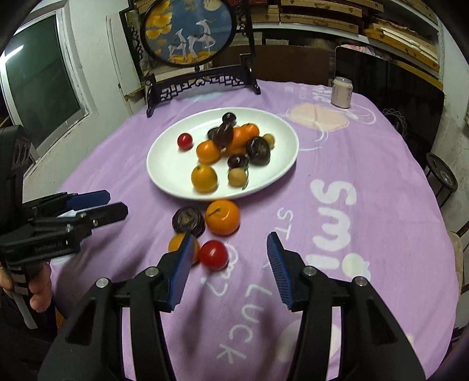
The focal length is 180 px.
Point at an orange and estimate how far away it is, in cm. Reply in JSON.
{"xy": [222, 213], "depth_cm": 19.3}
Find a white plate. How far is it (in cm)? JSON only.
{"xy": [170, 167], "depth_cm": 29.7}
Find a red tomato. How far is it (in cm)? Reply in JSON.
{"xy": [212, 253], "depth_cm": 17.1}
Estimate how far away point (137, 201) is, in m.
0.263
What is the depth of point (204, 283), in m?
0.173
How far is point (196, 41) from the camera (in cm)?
41.8
